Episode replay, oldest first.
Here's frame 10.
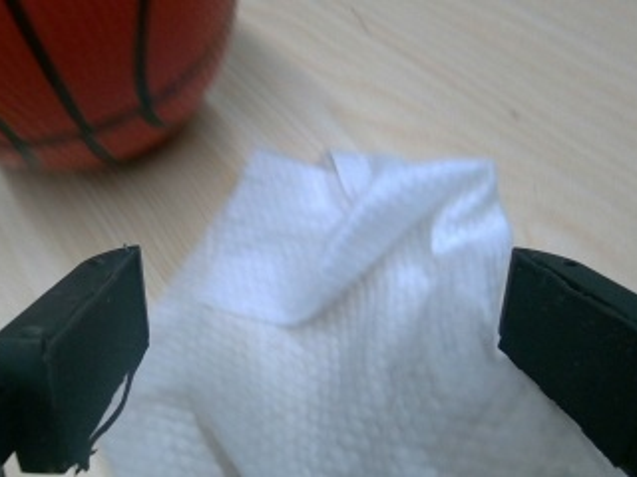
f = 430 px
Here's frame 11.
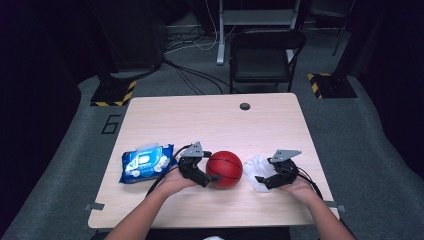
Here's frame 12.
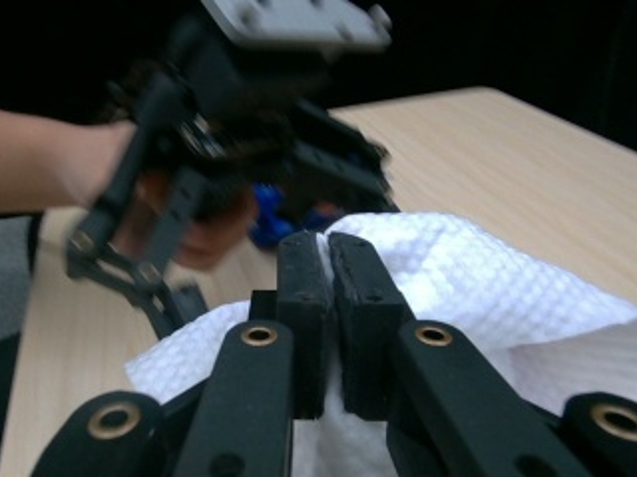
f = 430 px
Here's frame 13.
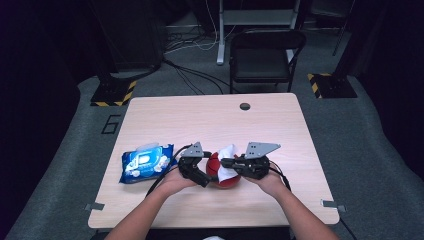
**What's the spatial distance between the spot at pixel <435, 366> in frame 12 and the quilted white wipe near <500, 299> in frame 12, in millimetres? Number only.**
41

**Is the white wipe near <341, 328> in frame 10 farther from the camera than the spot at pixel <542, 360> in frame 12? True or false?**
True.

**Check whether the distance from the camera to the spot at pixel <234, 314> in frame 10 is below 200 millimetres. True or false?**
True.

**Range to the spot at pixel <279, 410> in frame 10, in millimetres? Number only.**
124

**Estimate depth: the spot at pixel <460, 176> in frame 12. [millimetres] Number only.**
448

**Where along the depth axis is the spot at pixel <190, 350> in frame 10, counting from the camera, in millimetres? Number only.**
131

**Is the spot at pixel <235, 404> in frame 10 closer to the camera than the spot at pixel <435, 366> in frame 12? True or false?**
False.

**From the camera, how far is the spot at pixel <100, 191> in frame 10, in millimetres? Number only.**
159

